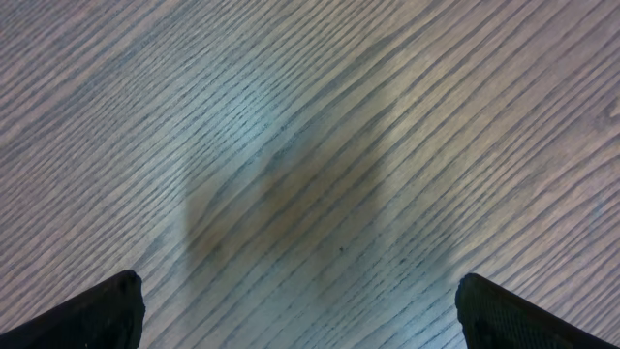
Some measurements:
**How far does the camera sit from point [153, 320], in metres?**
0.17 m.

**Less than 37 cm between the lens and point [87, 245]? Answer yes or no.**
Yes.

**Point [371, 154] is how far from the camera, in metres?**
0.18 m.

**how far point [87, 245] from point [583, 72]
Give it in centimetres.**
30 cm.

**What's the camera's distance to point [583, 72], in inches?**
7 in.

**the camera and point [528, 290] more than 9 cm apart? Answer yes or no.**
Yes.

